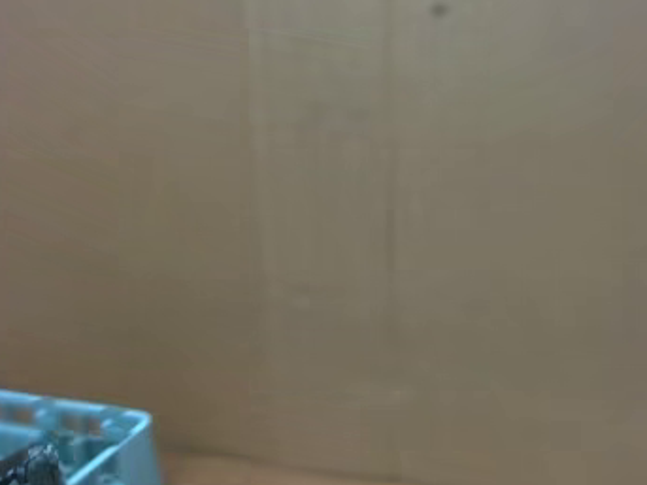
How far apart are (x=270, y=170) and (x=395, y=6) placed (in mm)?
210

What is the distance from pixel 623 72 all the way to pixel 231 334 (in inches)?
19.75

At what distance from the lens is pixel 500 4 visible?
1.774 ft

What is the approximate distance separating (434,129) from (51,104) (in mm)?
458

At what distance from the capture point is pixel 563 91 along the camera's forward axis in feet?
1.777

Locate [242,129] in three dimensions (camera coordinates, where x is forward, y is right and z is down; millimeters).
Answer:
(662, -86, -121)

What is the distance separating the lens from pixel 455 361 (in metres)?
0.647

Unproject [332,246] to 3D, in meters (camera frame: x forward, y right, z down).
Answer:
(0.661, 0.011, 0.004)

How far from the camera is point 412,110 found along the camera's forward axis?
1.946 ft

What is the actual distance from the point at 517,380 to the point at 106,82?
55.8cm

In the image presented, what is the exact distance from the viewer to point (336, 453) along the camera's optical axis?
0.731m

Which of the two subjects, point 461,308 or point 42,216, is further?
point 42,216

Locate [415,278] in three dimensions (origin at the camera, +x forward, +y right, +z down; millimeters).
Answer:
(639, 98, 38)

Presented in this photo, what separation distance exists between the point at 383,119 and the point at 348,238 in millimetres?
131

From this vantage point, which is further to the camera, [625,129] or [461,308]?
[461,308]

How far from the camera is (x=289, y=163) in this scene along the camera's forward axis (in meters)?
0.653

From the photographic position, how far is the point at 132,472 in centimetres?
64.9

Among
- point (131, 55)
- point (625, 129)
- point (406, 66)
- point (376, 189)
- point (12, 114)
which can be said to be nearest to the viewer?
point (625, 129)

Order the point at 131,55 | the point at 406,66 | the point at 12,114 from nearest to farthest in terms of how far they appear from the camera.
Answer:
the point at 406,66 < the point at 131,55 < the point at 12,114

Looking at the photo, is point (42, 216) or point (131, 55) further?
point (42, 216)

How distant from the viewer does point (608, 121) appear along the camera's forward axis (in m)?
0.535

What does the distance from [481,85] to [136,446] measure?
0.509 metres

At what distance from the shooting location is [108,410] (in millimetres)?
708
